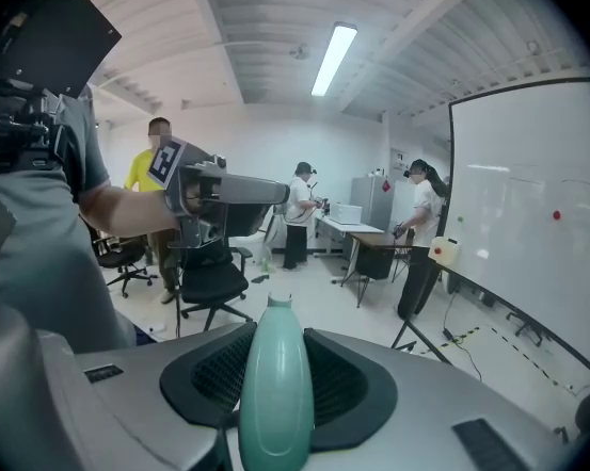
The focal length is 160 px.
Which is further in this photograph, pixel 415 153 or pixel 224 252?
pixel 415 153

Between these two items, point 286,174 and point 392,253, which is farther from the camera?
point 286,174

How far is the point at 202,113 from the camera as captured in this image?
275.3 cm

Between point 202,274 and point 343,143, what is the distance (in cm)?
370.8

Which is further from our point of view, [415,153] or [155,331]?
[415,153]

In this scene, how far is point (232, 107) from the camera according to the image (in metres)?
2.839

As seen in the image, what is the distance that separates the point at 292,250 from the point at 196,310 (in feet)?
5.961

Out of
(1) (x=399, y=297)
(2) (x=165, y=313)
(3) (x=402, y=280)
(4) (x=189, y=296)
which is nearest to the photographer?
(4) (x=189, y=296)

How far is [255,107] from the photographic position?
2.918 meters

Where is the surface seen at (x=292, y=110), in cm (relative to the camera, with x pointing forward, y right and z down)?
(305.0, 1.2, -272.2)

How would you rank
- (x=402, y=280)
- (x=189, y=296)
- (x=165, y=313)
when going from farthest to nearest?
(x=402, y=280) → (x=165, y=313) → (x=189, y=296)

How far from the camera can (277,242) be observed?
11.793 feet

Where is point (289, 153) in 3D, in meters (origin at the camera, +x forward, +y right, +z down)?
(3.253, -0.089, -1.732)

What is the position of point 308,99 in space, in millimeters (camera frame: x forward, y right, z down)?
(3034, 376, -3018)

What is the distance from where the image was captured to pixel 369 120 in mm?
3328

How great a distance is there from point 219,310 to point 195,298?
682 mm

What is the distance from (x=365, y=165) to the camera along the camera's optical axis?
138.28 inches

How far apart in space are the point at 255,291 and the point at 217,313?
65.2 centimetres

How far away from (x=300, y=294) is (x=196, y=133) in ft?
12.497

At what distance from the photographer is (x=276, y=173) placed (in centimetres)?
331.1

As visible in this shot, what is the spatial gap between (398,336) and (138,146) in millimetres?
5723

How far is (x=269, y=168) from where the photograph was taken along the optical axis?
3.265m

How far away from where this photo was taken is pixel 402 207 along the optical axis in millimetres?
3718
